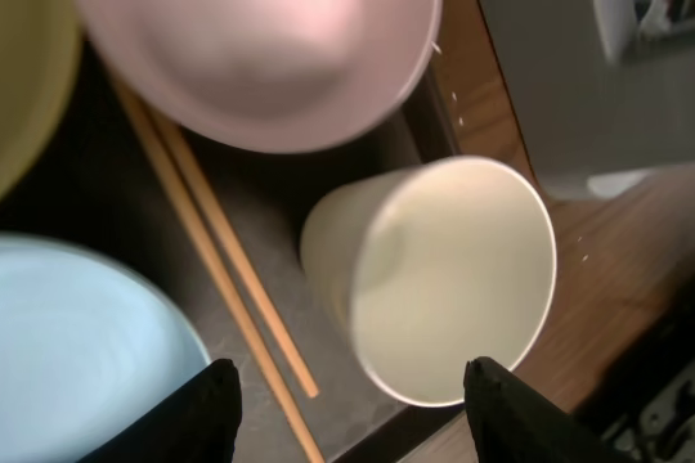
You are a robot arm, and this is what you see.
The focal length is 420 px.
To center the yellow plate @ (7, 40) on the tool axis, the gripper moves 12cm left and 7cm up.
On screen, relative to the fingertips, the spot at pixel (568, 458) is lower.
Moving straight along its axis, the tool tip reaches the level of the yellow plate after 9cm.
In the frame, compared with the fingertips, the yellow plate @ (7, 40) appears higher.
